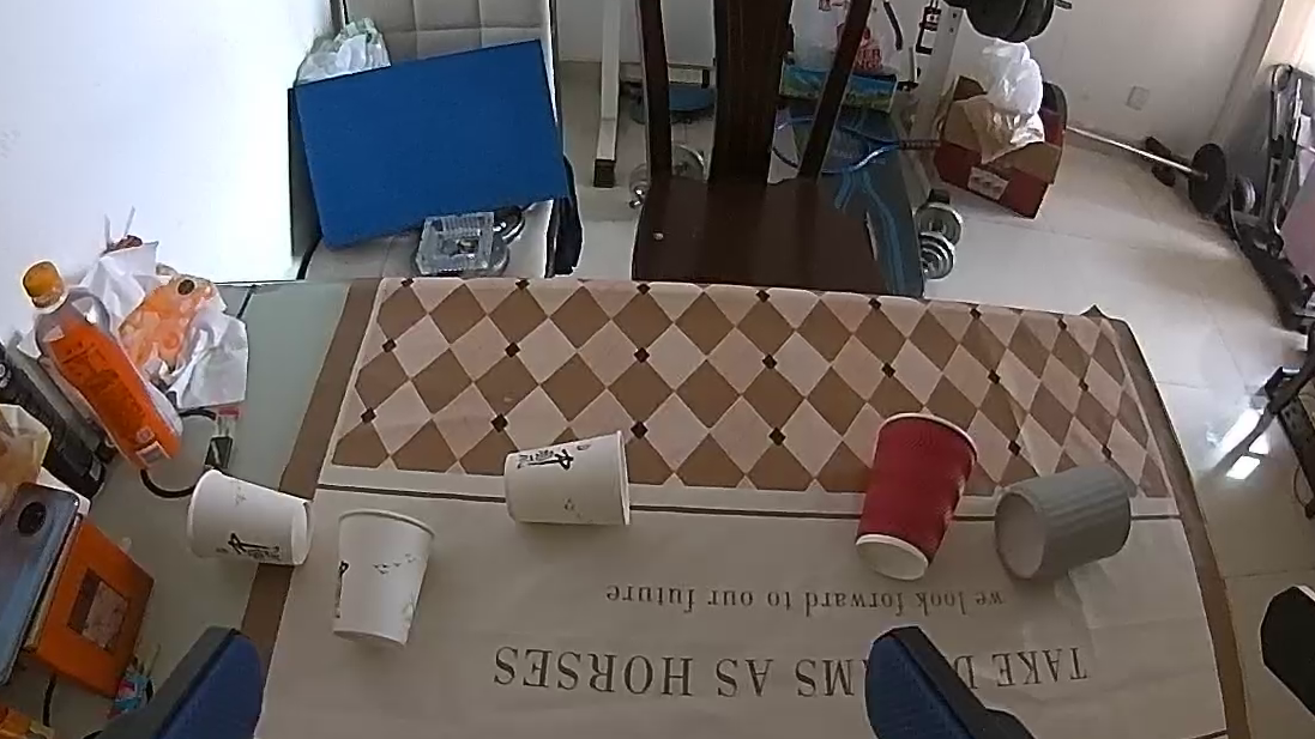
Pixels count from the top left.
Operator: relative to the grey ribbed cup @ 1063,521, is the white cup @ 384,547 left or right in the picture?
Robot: left
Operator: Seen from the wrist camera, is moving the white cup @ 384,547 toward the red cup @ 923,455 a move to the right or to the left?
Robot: right
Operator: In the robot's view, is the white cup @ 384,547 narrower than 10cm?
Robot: yep
